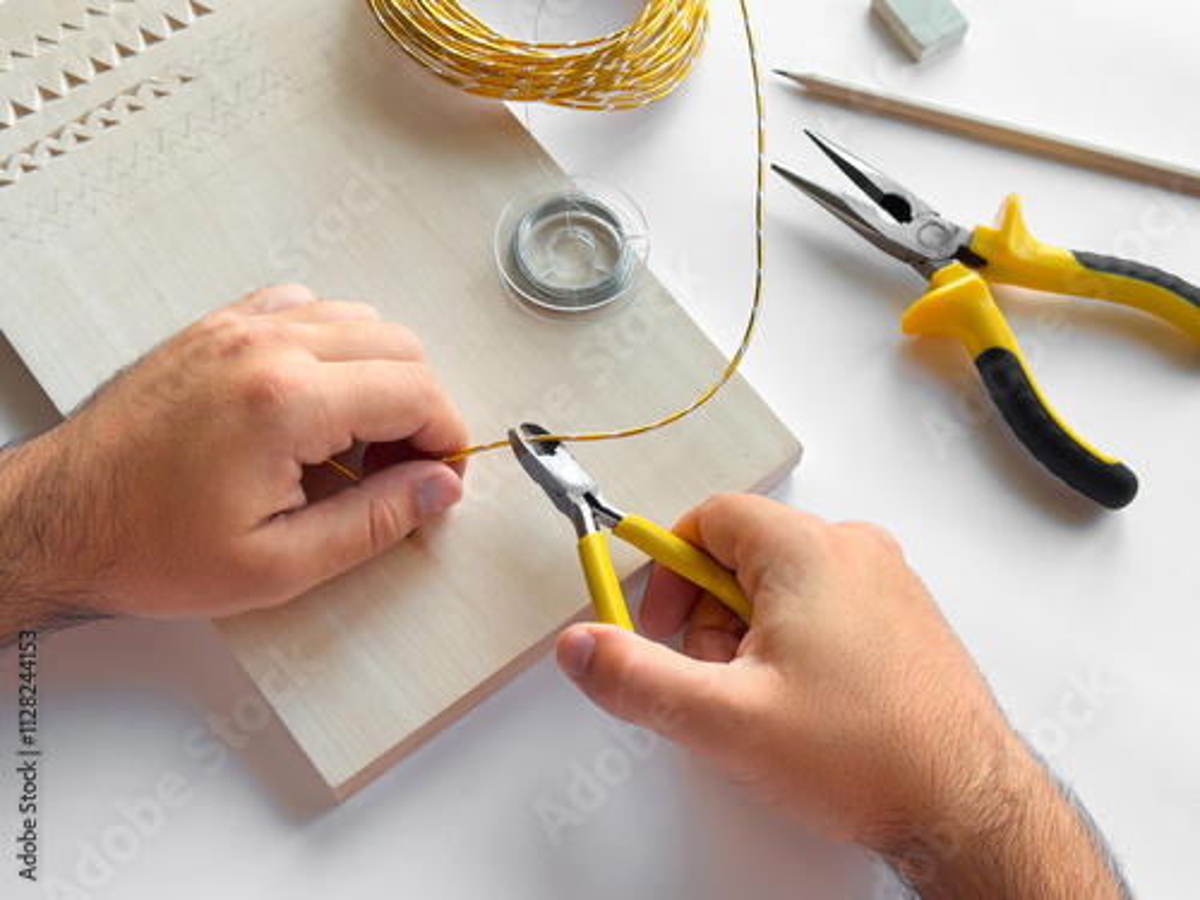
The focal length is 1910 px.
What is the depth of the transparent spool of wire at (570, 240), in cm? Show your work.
Edge pixels: (493, 248), (649, 248)
Physical size ≈ 5.0 cm
Size in the image = 649 - 493 = 156 px
Depth = focal length × physical size / size in the image = 1910 × 5.0 / 156 = 61.2 cm
